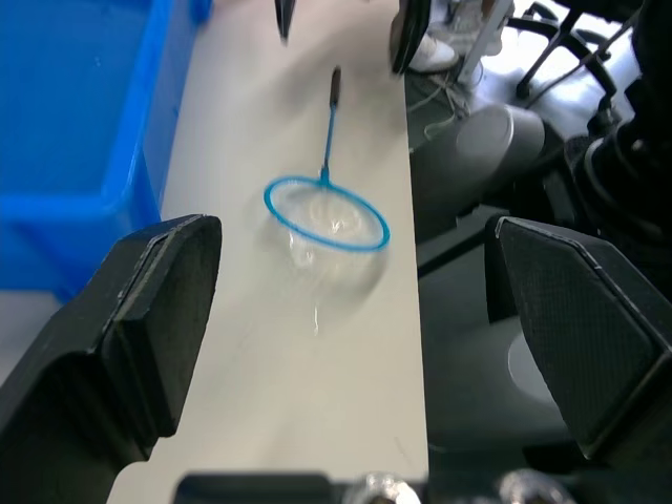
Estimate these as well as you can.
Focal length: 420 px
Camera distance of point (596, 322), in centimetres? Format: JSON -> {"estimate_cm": 6}
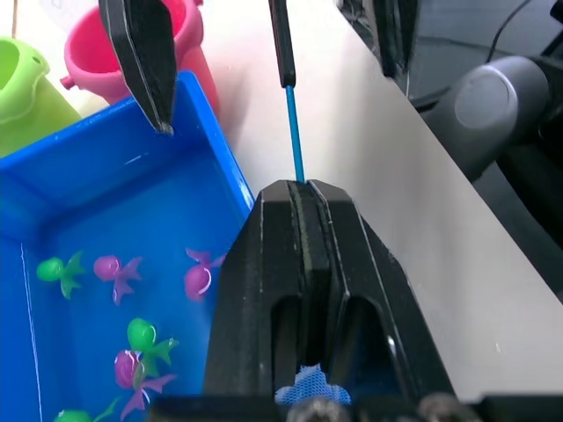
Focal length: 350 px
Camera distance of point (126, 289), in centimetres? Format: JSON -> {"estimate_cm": 25}
